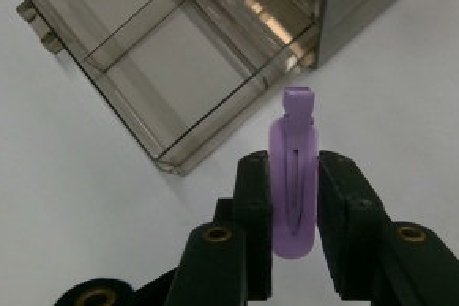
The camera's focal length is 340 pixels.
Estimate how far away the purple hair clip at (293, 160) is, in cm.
10.2
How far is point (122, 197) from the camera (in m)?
0.185
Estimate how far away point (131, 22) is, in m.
0.198
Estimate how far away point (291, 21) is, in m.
0.188
